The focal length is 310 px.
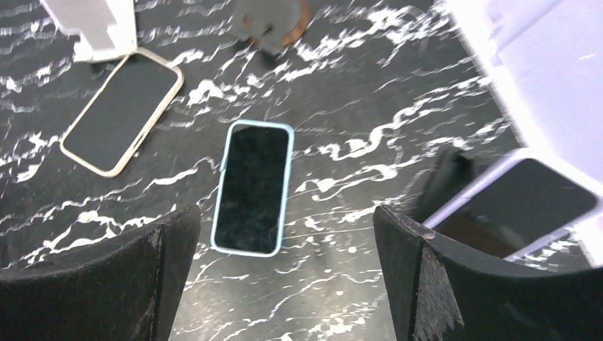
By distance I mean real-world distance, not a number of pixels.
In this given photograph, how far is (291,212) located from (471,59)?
1.031 ft

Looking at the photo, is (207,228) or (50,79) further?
(50,79)

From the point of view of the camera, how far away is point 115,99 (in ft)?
1.192

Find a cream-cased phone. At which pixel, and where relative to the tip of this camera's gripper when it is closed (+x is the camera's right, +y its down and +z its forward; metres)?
(121, 110), offset (-0.205, -0.092, 0.212)

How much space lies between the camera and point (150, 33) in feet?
1.292

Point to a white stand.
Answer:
(92, 25)

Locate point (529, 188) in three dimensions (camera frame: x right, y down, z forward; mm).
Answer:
(172, 11, 231)

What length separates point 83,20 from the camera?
0.339m

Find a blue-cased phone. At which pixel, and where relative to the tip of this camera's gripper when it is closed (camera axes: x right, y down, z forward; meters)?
(252, 186), offset (-0.048, -0.003, 0.201)

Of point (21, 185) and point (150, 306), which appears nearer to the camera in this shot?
point (150, 306)

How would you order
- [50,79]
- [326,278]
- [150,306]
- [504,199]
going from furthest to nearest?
[50,79], [326,278], [504,199], [150,306]

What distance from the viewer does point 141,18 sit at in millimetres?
397

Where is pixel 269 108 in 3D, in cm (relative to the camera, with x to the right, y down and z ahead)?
(-4.0, -8.0, 38.0)

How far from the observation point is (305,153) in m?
0.370

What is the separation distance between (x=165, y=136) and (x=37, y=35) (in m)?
0.217

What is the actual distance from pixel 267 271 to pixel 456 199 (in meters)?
0.206

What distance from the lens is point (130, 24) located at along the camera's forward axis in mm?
373

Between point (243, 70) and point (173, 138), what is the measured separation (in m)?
0.120

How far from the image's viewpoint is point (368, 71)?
39.7 centimetres

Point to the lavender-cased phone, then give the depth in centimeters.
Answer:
(523, 202), 24.0 centimeters

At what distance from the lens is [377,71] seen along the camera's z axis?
1.303 feet
